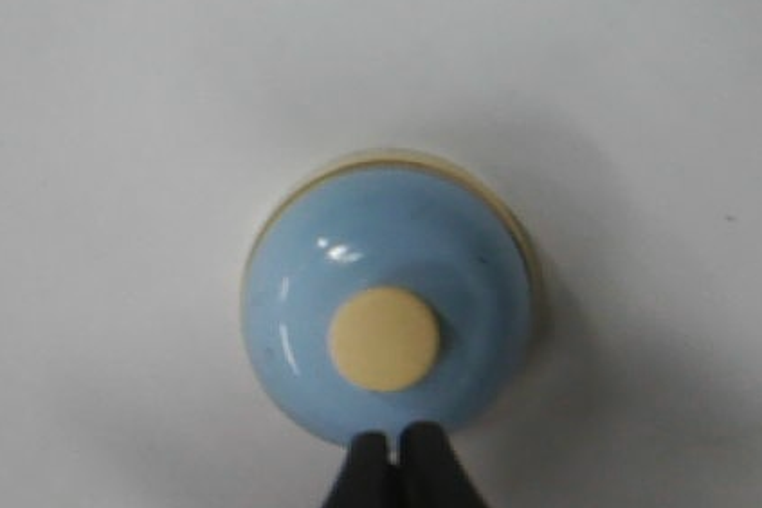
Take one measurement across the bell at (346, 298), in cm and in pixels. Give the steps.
Physical size ≈ 5.7 cm
Edge pixels: (244, 298), (535, 298)
Size in pixels = 535 - 244 = 291 px
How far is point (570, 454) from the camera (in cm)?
20.4
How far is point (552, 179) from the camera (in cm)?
19.2
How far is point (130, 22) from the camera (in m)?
0.187
